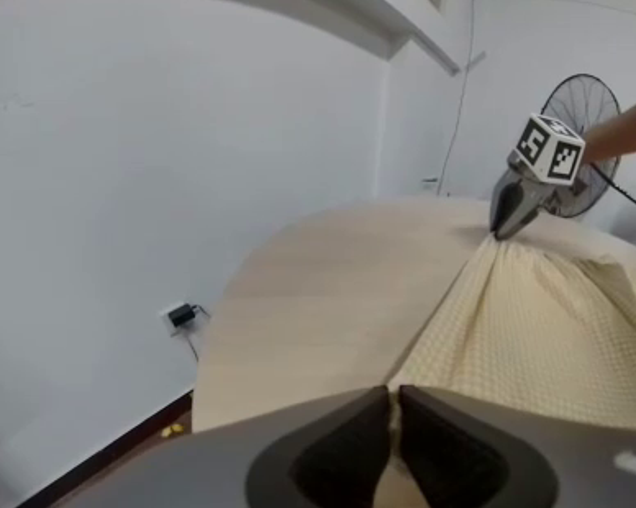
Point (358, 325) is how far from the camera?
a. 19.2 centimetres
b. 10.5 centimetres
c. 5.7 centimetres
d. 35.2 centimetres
a
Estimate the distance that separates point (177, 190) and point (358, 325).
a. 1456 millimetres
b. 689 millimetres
b
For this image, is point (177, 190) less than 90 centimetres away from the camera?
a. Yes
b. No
a
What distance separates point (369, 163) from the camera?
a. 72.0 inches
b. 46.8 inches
b
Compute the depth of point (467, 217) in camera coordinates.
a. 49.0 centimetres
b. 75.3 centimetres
a
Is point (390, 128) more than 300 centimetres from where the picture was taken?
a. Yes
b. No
b
